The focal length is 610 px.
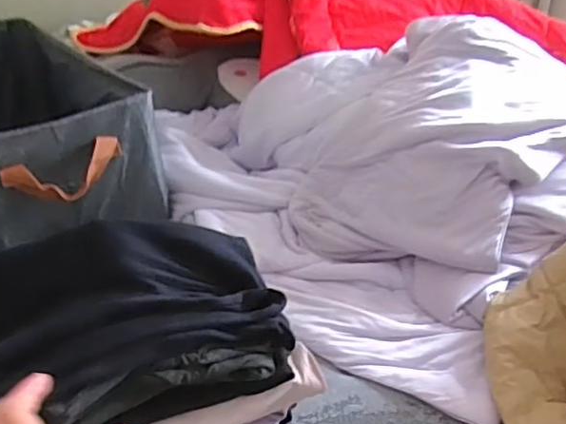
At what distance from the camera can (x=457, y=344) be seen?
0.705 m

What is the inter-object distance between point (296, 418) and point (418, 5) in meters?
0.906

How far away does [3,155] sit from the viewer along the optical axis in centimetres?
77.2

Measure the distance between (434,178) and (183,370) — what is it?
468mm

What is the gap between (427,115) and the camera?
87.7cm

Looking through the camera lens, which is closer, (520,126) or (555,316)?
(555,316)

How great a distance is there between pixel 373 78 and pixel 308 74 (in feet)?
0.366

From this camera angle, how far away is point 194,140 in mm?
1070

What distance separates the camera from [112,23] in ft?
4.477

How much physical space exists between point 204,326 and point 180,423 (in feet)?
0.300

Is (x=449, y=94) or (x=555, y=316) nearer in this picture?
(x=555, y=316)

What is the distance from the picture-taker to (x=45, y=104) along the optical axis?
1.233 meters

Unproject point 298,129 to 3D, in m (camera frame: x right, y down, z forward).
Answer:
(0.030, -0.130, 1.024)

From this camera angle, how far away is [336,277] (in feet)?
2.732

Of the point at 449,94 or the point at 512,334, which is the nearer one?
the point at 512,334

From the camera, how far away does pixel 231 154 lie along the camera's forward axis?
107.9 centimetres

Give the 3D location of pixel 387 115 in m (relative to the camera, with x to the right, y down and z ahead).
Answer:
(0.159, -0.140, 0.917)

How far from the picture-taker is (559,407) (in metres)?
0.559

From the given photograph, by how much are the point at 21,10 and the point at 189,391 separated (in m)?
1.444

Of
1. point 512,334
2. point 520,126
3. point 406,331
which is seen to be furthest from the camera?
point 520,126

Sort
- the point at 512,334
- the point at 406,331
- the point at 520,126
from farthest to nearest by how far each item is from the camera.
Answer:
the point at 520,126, the point at 406,331, the point at 512,334

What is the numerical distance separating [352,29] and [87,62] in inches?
17.94

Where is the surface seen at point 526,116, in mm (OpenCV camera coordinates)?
(355, -138, 870)
